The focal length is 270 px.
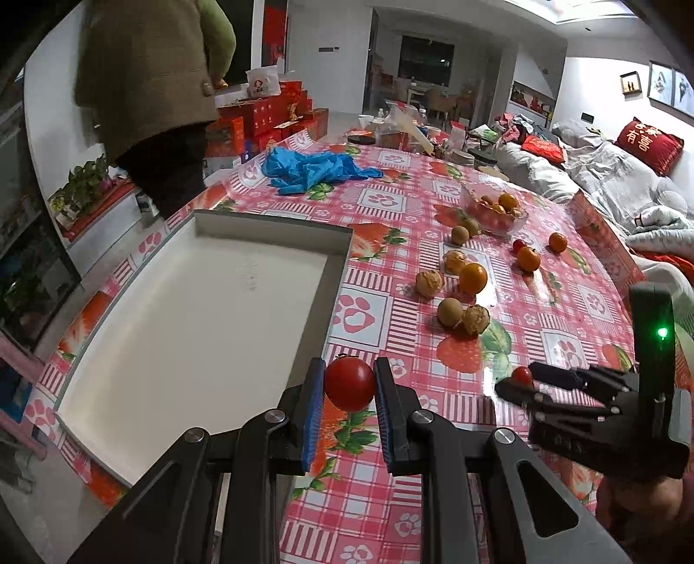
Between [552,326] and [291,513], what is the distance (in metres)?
0.330

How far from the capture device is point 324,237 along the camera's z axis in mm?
294

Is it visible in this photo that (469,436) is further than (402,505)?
No

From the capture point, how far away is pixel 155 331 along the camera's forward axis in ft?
0.686

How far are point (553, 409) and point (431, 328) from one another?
139 millimetres

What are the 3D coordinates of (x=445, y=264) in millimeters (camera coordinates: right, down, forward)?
(119, -40, 315)

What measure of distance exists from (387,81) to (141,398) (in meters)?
5.786

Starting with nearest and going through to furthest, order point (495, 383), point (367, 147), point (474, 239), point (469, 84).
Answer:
point (495, 383)
point (474, 239)
point (367, 147)
point (469, 84)

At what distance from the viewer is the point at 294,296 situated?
10.04 inches

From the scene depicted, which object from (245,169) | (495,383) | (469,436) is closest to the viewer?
(469,436)

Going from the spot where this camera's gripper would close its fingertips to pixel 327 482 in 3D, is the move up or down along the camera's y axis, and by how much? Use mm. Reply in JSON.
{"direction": "down", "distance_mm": 90}

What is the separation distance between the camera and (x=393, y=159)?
583 millimetres

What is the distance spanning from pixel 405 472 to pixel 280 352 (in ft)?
0.536

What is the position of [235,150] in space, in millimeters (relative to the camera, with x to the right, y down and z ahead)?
(-784, -1009, 1537)

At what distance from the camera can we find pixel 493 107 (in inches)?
132.07

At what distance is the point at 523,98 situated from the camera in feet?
9.269

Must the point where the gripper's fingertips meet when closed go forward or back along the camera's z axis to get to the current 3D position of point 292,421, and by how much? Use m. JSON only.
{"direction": "back", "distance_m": 0.051}

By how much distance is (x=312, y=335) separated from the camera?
0.745 feet

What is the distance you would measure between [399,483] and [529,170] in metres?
2.129

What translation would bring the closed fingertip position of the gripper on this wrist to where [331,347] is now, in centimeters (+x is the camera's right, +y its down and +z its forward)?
(-1.4, 0.8, 9.4)

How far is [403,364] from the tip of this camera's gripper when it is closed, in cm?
10.1

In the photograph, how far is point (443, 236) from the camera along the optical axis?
0.361 meters

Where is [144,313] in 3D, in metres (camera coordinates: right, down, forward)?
(-0.214, 0.018, 0.221)

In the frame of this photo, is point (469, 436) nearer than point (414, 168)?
Yes

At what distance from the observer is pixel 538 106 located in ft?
9.143

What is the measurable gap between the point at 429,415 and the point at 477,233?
0.376 meters

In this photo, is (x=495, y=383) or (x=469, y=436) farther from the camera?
(x=495, y=383)
